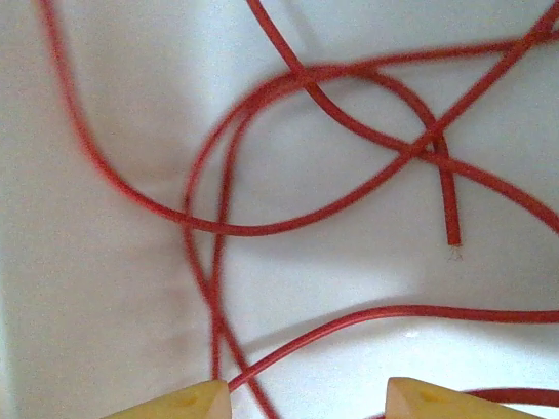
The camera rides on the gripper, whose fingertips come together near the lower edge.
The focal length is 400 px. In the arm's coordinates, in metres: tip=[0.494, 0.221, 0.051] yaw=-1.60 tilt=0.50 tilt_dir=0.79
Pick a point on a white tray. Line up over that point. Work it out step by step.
White tray: at (96, 328)
Spot straight below the gripper: (346, 351)
Error right in the picture ≈ -0.055 m
Error up in the picture ≈ 0.014 m
Picture right, in the arm's axes = (cos(yaw), sin(yaw)) = (cos(-1.60), sin(-1.60)) = (-0.029, -1.000)
Picture up, in the arm's axes = (-sin(yaw), cos(yaw)) = (1.000, -0.029)
Move = error right · picture right + error up · picture up = -0.055 · (-0.029, -1.000) + 0.014 · (1.000, -0.029) = (0.016, 0.055) m
New position = tip + move = (0.494, 0.221) + (0.016, 0.055) = (0.510, 0.276) m
Length of the move = √(0.016² + 0.055²) = 0.057 m
Lined up before the move (within 0.02 m)? 0.057 ≥ 0.02, so no
